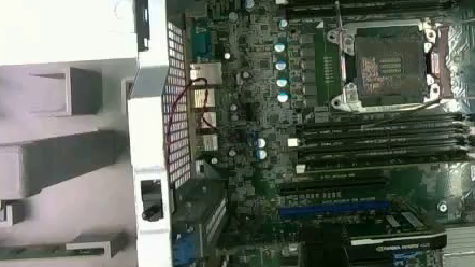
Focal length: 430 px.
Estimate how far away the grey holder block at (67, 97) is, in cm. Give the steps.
Real span: about 3.6 cm
Opposite edges: (67, 69), (67, 115)
Apparent span = 115 - 69 = 46 px
Depth = focal length * real span / apparent span = 430 * 3.6 / 46 = 33.7 cm
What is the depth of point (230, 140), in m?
0.353
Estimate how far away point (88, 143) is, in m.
0.317
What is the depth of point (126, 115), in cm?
36.5
